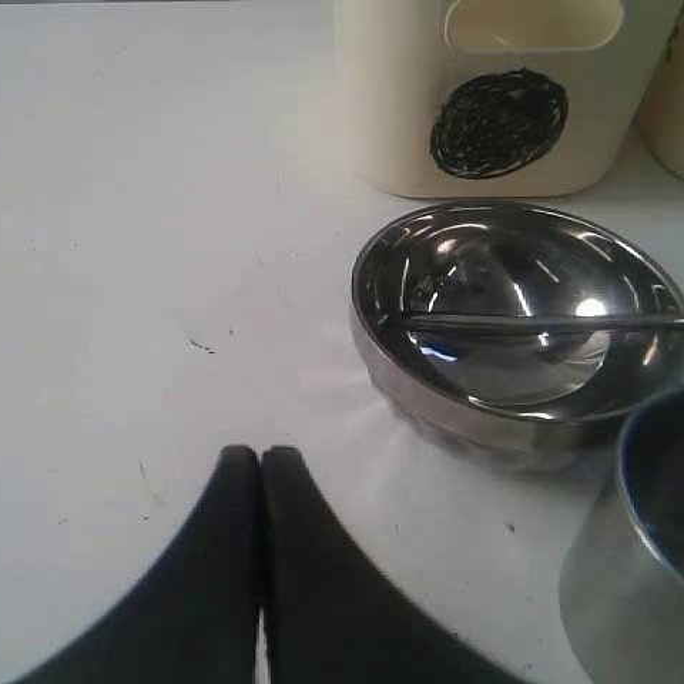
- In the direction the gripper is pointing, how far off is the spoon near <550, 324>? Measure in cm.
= 13.8
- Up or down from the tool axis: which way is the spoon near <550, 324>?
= down
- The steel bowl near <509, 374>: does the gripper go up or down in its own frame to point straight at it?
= down
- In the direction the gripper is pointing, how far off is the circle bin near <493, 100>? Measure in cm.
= 25.8
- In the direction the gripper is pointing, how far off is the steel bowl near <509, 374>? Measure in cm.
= 13.9
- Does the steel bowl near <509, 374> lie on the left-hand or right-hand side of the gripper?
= right
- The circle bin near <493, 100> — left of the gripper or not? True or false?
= False.
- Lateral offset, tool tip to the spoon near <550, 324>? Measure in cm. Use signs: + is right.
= 10.8
